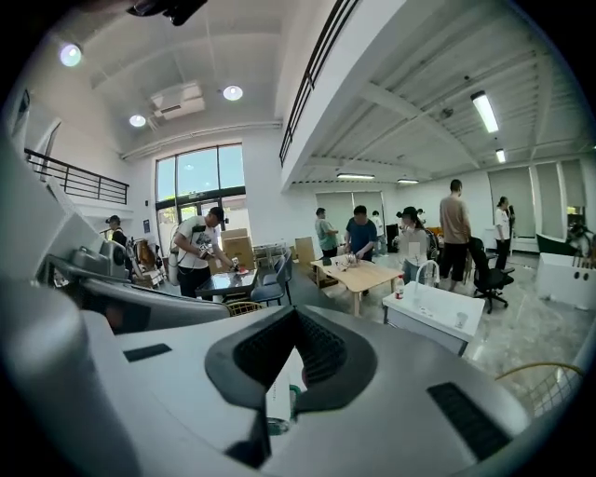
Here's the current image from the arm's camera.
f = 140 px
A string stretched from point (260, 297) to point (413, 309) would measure 5 ft.
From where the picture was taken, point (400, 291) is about 3 ft away.
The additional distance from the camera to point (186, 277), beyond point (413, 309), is 2 ft.
